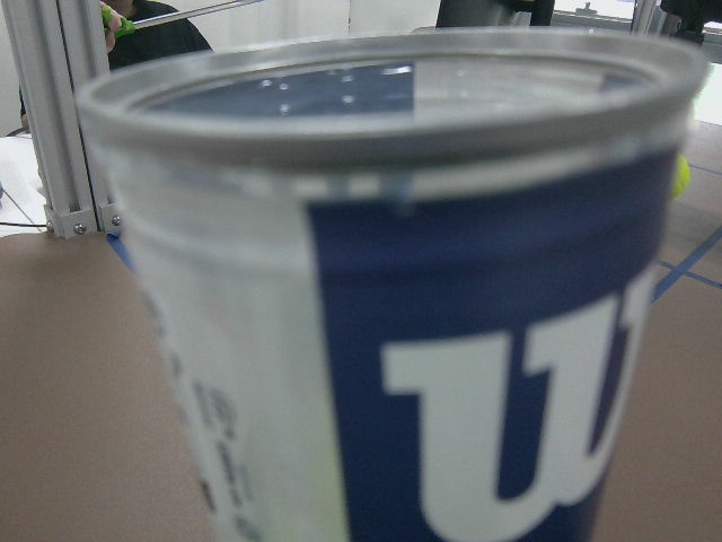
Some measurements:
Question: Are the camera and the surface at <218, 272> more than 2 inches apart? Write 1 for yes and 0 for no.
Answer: 1

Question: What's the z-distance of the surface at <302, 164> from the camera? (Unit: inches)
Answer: Approx. 5 inches.

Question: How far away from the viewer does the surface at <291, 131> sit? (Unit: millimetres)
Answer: Approx. 121 millimetres.

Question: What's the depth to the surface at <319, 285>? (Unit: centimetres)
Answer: Approx. 12 centimetres.

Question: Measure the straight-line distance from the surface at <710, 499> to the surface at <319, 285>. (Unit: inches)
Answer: Approx. 11 inches.

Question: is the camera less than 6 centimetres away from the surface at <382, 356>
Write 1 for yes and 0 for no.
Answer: 0

